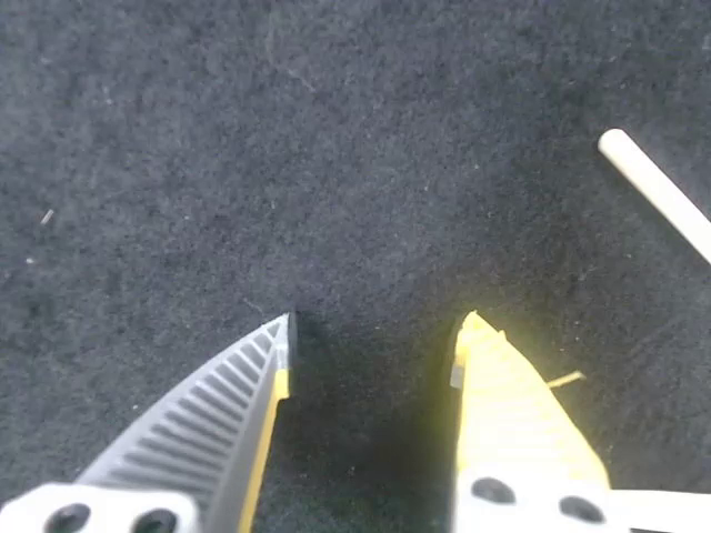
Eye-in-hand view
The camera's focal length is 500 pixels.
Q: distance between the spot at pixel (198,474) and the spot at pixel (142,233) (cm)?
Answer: 6.2 centimeters.
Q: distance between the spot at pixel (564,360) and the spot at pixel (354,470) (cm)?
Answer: 6.3 centimeters.
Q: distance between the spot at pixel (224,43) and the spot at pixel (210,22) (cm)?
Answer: 0.5 centimeters.
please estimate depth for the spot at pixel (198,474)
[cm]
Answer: 7.8 centimeters.
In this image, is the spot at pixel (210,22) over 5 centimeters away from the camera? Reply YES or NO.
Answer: YES.
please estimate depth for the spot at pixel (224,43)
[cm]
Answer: 11.3 centimeters.
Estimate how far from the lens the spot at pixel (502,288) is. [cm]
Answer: 12.9 centimeters.
